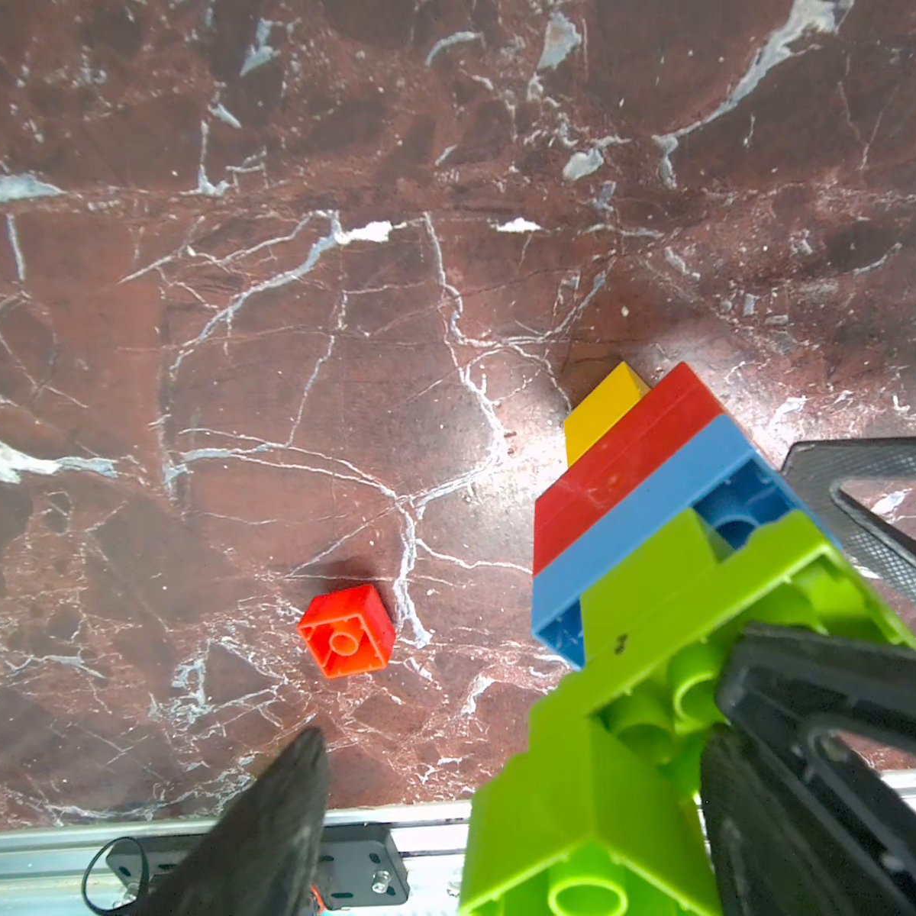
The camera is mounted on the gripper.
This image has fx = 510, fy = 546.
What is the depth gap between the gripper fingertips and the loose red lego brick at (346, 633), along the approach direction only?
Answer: about 11.2 centimetres
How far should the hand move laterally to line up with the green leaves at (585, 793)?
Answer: right by 1.1 centimetres
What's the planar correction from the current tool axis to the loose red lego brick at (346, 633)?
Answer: left by 7.6 centimetres; down by 8.3 centimetres
